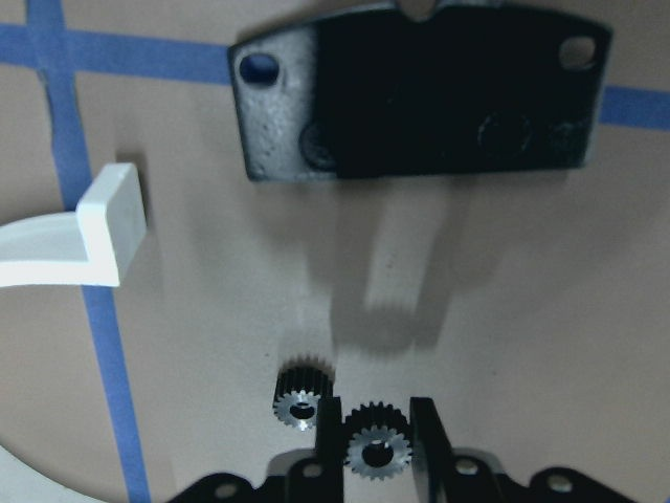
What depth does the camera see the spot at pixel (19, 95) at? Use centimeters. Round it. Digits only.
12

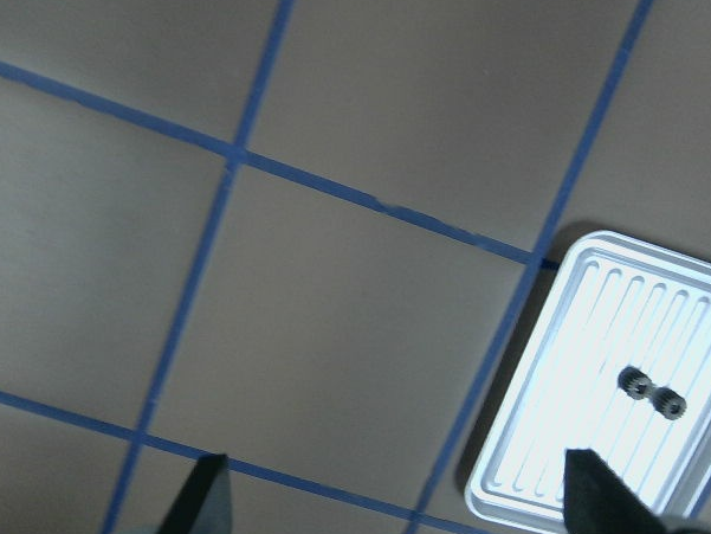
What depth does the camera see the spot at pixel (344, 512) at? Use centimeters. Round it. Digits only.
46

